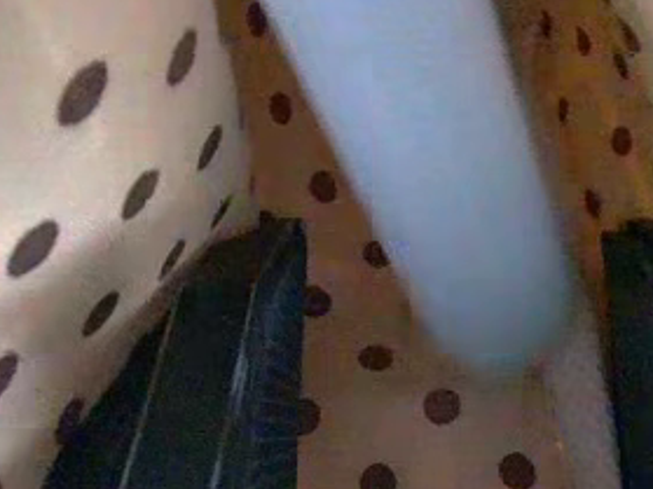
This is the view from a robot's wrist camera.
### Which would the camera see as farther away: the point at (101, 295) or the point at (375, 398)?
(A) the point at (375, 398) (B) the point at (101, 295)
(A) the point at (375, 398)

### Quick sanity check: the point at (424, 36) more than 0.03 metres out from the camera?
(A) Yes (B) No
(A) Yes

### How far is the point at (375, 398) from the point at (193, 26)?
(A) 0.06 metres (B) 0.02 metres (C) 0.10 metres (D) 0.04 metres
(A) 0.06 metres

